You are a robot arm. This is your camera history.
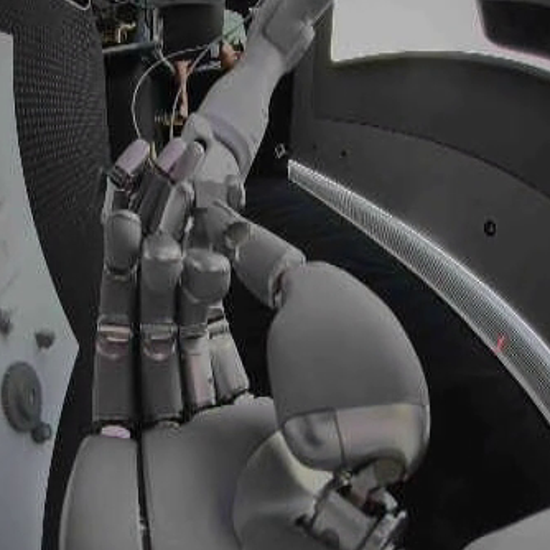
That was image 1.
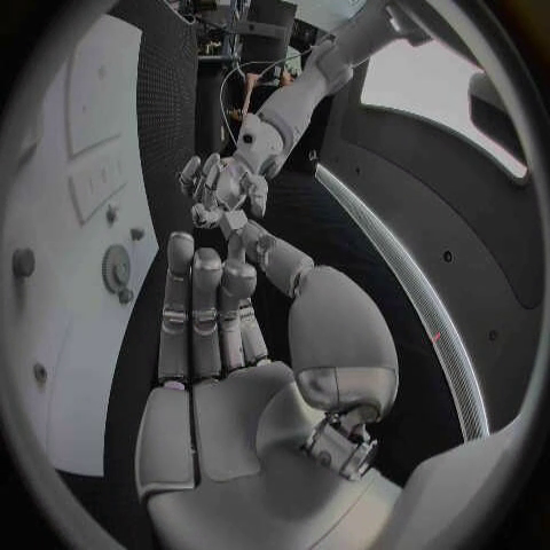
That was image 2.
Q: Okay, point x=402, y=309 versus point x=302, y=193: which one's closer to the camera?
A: point x=402, y=309
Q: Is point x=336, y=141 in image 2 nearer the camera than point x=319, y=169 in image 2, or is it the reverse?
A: point x=336, y=141 in image 2
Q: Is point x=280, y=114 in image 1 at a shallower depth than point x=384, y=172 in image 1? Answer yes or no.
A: no
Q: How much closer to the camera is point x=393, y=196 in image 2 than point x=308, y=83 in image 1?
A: 59cm
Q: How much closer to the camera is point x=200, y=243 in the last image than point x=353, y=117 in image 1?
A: 49cm
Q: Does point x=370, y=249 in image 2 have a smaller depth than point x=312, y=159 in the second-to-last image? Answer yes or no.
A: yes
